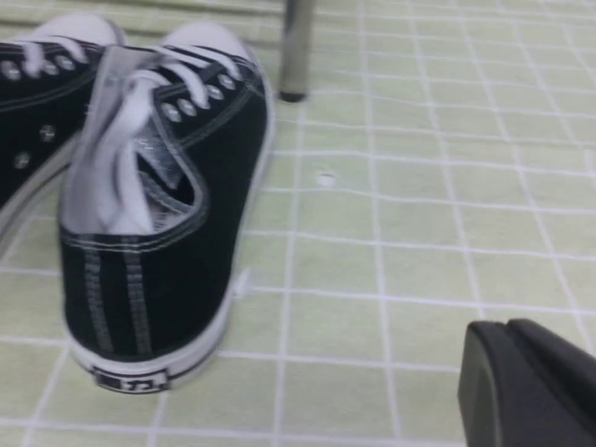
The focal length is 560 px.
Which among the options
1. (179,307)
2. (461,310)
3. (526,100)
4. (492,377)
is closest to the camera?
(492,377)

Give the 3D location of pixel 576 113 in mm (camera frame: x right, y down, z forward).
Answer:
(214, -85, 448)

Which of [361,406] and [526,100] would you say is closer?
[361,406]

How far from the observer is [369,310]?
285 millimetres

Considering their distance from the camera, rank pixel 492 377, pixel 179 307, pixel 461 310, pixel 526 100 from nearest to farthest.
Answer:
pixel 492 377 → pixel 179 307 → pixel 461 310 → pixel 526 100

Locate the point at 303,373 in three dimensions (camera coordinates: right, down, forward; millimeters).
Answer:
(3, 68, 255)

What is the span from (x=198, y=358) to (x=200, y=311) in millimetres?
26

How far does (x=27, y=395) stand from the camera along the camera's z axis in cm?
23.4

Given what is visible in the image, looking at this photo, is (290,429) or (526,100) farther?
(526,100)

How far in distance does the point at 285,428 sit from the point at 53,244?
0.161 meters

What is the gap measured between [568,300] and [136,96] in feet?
0.782

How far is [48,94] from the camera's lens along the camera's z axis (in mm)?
264

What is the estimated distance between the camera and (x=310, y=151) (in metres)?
0.384

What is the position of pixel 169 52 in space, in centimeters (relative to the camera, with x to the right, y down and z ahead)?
(-6.6, -8.8, 28.6)

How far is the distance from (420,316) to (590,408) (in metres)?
0.201

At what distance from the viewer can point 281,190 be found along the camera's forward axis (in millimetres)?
351

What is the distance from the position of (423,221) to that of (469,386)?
230mm

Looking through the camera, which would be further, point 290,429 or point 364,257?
point 364,257

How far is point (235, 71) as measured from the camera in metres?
0.312

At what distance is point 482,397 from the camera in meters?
0.103

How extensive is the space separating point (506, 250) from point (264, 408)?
0.558ft

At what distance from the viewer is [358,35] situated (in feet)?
1.728

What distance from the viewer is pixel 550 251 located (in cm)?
32.8
